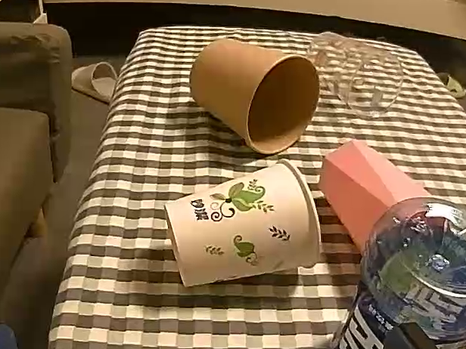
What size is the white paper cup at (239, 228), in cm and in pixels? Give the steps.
Real size ≈ 8.4 cm
Edge pixels: (172, 245), (315, 209)
Apparent size = √((315 - 172)² + (245 - 209)²) = 147 px
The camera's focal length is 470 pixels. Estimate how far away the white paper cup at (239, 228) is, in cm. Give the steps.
Depth = focal length × real size / apparent size = 470 × 8.4 / 147 = 26.9 cm
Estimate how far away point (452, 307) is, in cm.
16.0
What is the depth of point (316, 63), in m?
0.534
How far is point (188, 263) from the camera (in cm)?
26.1
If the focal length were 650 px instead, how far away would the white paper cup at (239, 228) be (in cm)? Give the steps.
Depth = focal length × real size / apparent size = 650 × 8.4 / 147 = 37.1 cm
